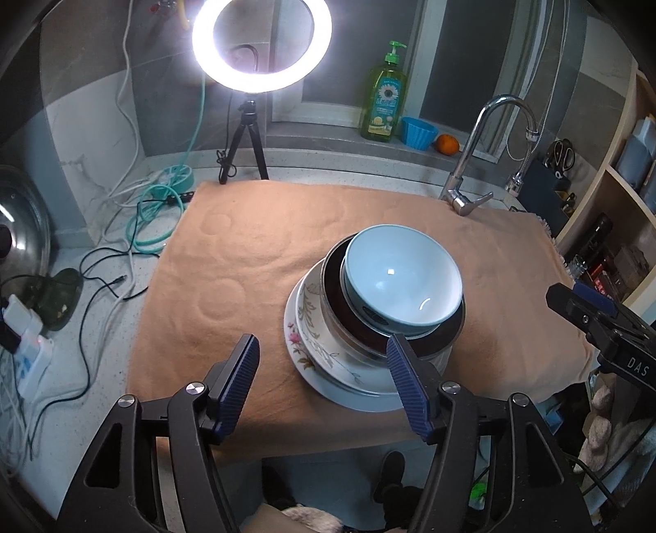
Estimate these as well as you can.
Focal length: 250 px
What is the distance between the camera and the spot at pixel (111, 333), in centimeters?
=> 26.9 centimeters.
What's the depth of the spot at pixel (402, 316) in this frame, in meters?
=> The depth is 0.180 meters.
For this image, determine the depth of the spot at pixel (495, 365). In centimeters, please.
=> Close to 28.3 centimeters.
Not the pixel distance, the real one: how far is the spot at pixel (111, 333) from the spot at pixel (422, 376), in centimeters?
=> They're about 40.3 centimeters apart.
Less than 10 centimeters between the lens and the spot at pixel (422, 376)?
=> yes
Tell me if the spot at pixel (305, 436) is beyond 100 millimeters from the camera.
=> yes
